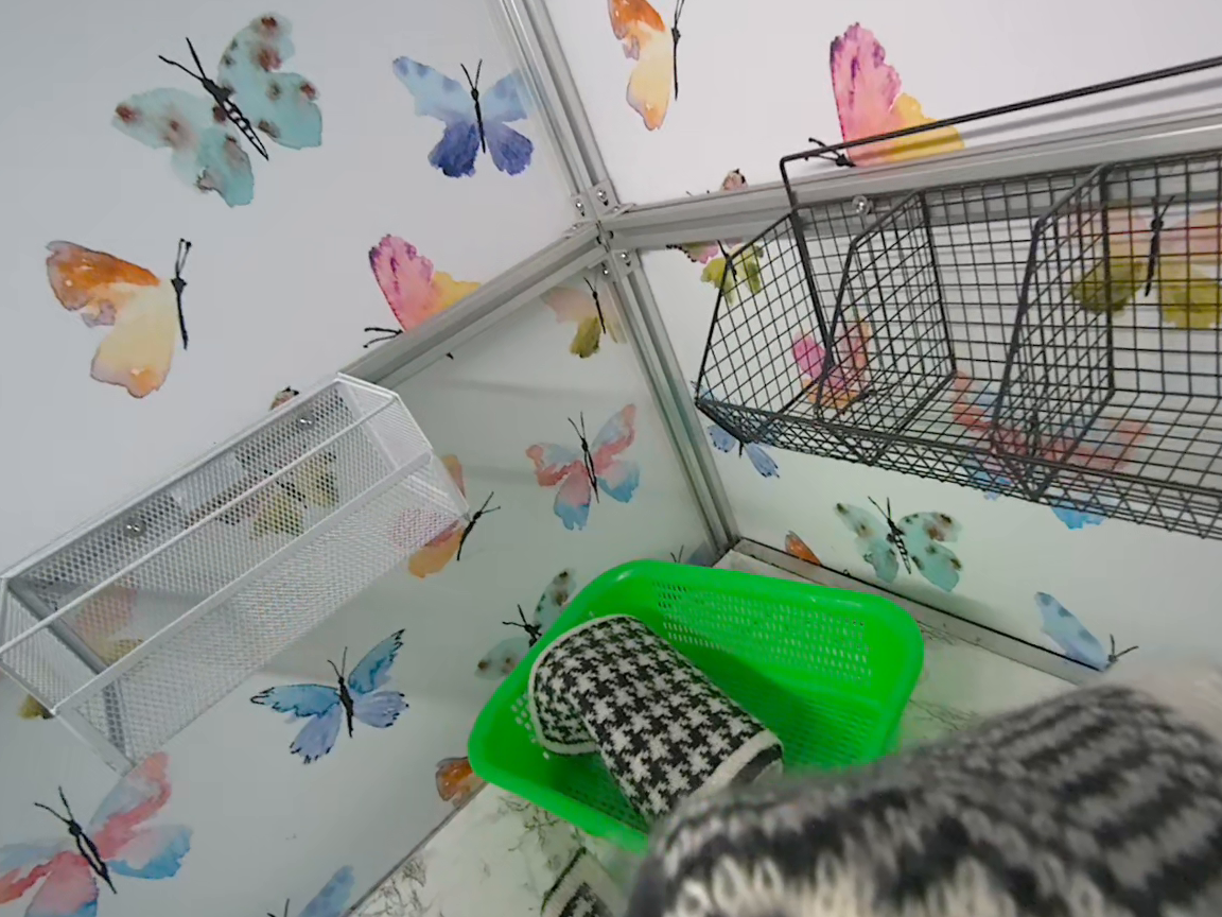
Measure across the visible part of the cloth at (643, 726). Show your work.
Real size ≈ 11.7 cm
Edge pixels: (607, 768), (696, 666)
Size in the image = √((696 - 607)² + (768 - 666)²) = 135 px
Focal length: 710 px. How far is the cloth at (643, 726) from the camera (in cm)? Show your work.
Depth = focal length · real size / size in the image = 710 · 11.7 / 135 = 61.5 cm
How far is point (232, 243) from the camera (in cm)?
58.8
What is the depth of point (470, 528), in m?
0.757
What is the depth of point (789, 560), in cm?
87.4
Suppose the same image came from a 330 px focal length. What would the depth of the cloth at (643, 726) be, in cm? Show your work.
Depth = focal length · real size / size in the image = 330 · 11.7 / 135 = 28.6 cm
